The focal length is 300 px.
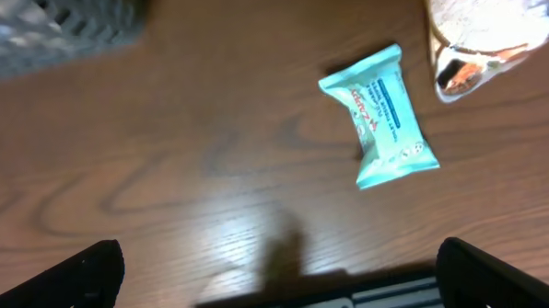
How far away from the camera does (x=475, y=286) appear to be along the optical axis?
75 mm

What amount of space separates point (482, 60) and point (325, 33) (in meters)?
0.153

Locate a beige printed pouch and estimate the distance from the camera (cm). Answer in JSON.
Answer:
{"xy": [485, 28], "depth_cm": 27.4}

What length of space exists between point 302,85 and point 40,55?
9.65 inches

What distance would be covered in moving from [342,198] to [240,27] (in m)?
0.217

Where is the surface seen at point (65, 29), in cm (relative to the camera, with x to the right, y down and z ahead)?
(-15.8, -9.4, 22.7)

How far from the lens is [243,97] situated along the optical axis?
0.330 m

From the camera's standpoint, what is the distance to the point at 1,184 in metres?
0.373

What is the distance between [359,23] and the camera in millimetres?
308

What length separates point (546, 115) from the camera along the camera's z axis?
0.990 feet

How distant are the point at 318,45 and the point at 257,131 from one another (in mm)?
113

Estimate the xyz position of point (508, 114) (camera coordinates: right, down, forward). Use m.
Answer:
(0.244, -0.041, 0.305)

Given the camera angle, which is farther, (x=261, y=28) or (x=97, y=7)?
(x=261, y=28)

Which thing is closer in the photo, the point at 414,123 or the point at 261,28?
the point at 414,123

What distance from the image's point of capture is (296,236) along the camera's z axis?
346 millimetres

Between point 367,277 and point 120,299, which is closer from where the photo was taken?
point 367,277

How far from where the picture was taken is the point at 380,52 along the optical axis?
29.3cm

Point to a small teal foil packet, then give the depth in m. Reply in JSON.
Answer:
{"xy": [381, 116], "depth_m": 0.277}

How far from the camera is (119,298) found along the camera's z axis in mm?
380
